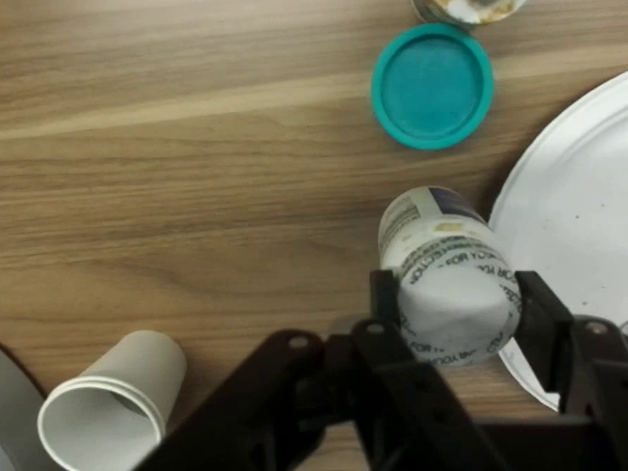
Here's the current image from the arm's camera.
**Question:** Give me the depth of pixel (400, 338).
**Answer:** Roughly 12.1cm

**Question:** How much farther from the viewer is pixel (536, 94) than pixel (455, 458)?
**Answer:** Roughly 18.1cm

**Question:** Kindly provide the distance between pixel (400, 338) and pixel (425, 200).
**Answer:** Roughly 9.4cm

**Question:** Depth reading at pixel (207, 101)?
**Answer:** Roughly 27.7cm

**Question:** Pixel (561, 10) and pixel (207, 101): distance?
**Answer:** Roughly 18.4cm

